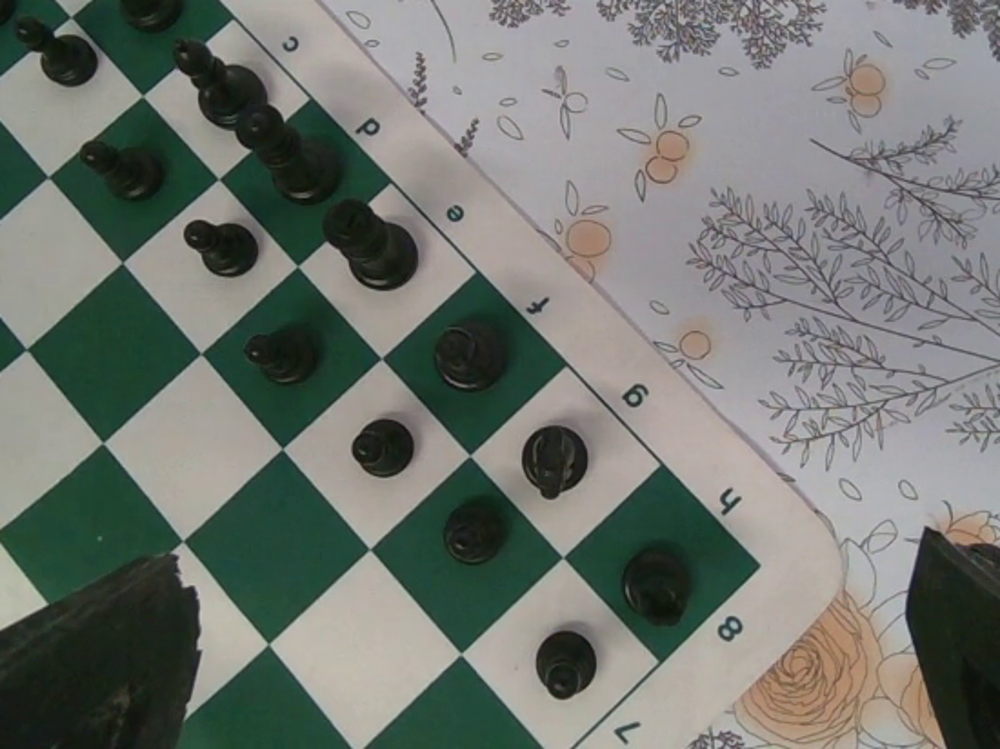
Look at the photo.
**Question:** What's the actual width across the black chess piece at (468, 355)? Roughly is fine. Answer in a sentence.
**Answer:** A gripper closing on the black chess piece at (468, 355) needs an opening of about 2 centimeters.

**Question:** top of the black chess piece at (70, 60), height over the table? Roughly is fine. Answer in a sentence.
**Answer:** Measured up from the table, the highest point of the black chess piece at (70, 60) is at 2 centimeters.

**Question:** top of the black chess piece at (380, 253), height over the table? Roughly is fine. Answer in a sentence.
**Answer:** Measured up from the table, the highest point of the black chess piece at (380, 253) is at 4 centimeters.

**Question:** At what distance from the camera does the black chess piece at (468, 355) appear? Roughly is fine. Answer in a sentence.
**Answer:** The z-distance from the camera to the black chess piece at (468, 355) is 21 centimeters.

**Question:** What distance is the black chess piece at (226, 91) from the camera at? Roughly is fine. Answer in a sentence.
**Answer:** The distance between the lens and the black chess piece at (226, 91) is 22 centimeters.

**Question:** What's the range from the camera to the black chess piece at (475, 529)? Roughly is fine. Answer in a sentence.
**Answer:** The range from the camera to the black chess piece at (475, 529) is 20 centimeters.

